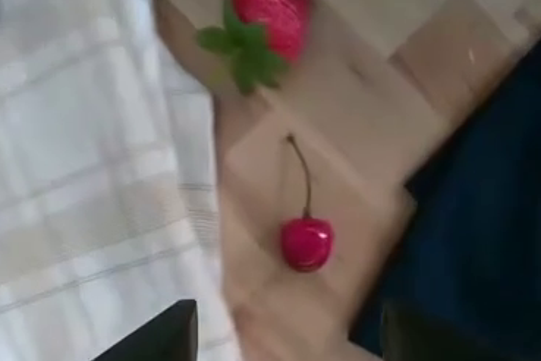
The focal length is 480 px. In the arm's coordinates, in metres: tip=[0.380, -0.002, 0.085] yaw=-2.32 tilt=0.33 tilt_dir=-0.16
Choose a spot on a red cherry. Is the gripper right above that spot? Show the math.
Red cherry: pixel (305, 231)
Going straight down, the gripper lands at: (316, 268)
Error right in the picture ~ -0.004 m
Error up in the picture ~ 0.014 m
Picture right, in the arm's axes = (cos(yaw), sin(yaw)) = (cos(-2.32), sin(-2.32)) = (-0.681, -0.732)
Picture up, in the arm's axes = (-sin(yaw), cos(yaw)) = (0.732, -0.681)
Move = error right * picture right + error up * picture up = -0.004 * (-0.681, -0.732) + 0.014 * (0.732, -0.681) = (0.013, -0.007) m
Target = tip + move = (0.380, -0.002) + (0.013, -0.007) = (0.393, -0.009) m
Distance to move = sqrt(0.013**2 + (-0.007)**2) = 0.015 m
Lined up (within 0.02 m)? 0.015 < 0.02, so yes
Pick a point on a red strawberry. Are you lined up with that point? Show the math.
Red strawberry: pixel (273, 3)
Going straight down, the gripper lands at: (316, 268)
Error right in the picture ~ -0.016 m
Error up in the picture ~ 0.093 m
Picture right, in the arm's axes = (cos(yaw), sin(yaw)) = (cos(-2.32), sin(-2.32)) = (-0.681, -0.732)
Picture up, in the arm's axes = (-sin(yaw), cos(yaw)) = (0.732, -0.681)
Move = error right * picture right + error up * picture up = -0.016 * (-0.681, -0.732) + 0.093 * (0.732, -0.681) = (0.079, -0.052) m
Target = tip + move = (0.380, -0.002) + (0.079, -0.052) = (0.459, -0.054) m
Distance to move = sqrt(0.079**2 + (-0.052)**2) = 0.095 m
Lined up (within 0.02 m)? 0.095 >= 0.02, so no
